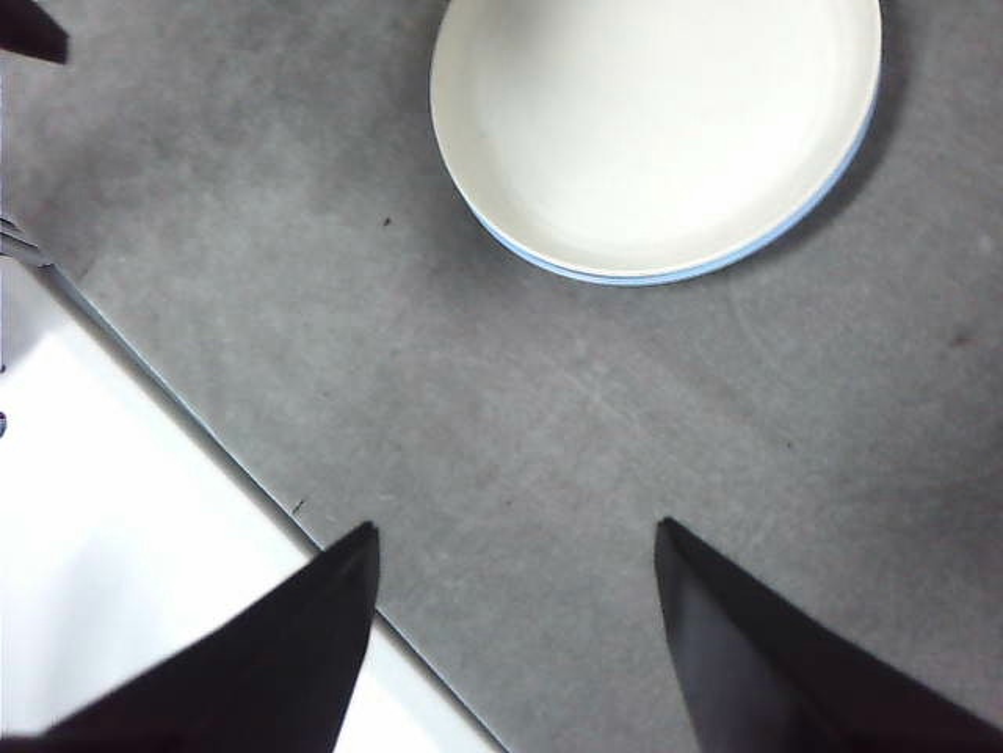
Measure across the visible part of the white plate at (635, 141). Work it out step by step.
True size ≈ 18.9 cm
Edges: (439, 141), (859, 141)
Size in the image = 859 - 439 = 420 px
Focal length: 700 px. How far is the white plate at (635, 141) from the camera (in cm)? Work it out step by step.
Depth = focal length * true size / size in the image = 700 * 18.9 / 420 = 31.5 cm
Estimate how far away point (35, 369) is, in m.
0.438
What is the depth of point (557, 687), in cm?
30.7
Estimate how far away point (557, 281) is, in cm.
34.9
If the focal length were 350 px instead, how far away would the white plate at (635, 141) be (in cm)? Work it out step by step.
Depth = focal length * true size / size in the image = 350 * 18.9 / 420 = 15.7 cm
